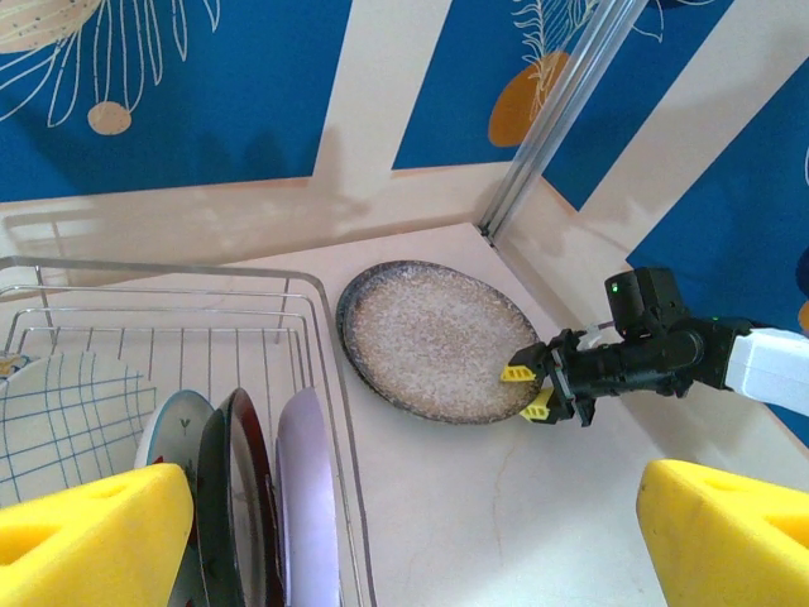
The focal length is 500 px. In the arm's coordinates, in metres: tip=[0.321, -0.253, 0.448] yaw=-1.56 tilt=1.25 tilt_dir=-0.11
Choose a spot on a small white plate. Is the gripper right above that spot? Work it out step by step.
Small white plate: at (171, 424)
Spot straight below the gripper: below the picture
Error right in the picture ≈ -0.088 m
Error up in the picture ≈ 0.134 m
Picture right, in the arm's axes = (cos(yaw), sin(yaw)) = (cos(-1.56), sin(-1.56)) = (0.011, -1.000)
Picture up, in the arm's axes = (-sin(yaw), cos(yaw)) = (1.000, 0.011)
Move = error right · picture right + error up · picture up = -0.088 · (0.011, -1.000) + 0.134 · (1.000, 0.011) = (0.133, 0.089) m
Target = tip + move = (0.321, -0.253) + (0.133, 0.089) = (0.454, -0.164) m
Length of the move = √(0.133² + 0.089²) = 0.160 m
Lined up (within 0.02 m)? 0.160 ≥ 0.02, so no
